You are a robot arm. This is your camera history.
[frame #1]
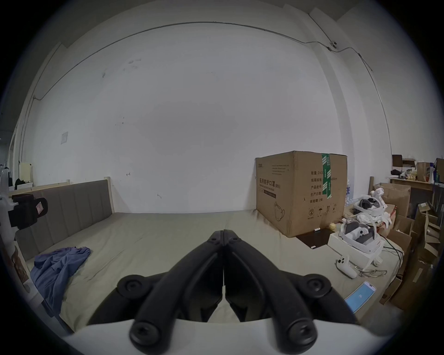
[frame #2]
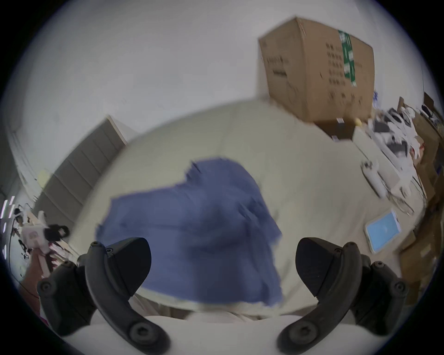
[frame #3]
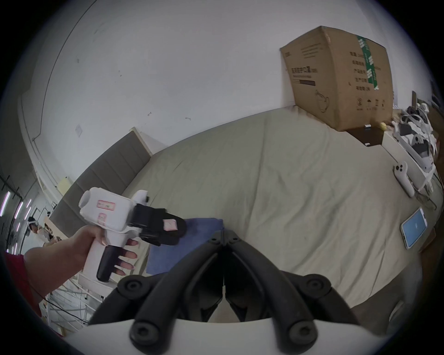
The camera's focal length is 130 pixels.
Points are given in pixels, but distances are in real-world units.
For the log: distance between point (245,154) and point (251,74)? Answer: roughly 747 millimetres
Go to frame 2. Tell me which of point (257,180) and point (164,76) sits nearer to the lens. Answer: point (257,180)
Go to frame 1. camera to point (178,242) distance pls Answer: roughly 662 millimetres
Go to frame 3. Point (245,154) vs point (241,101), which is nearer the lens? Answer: point (245,154)
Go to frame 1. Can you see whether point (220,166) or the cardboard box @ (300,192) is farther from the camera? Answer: point (220,166)
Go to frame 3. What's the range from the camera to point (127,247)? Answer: roughly 387 millimetres
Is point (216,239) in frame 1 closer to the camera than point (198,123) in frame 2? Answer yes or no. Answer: yes
